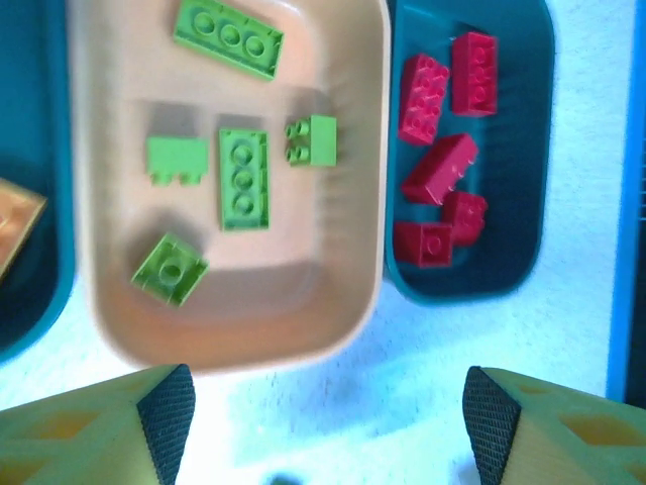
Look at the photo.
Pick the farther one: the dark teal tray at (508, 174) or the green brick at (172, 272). The dark teal tray
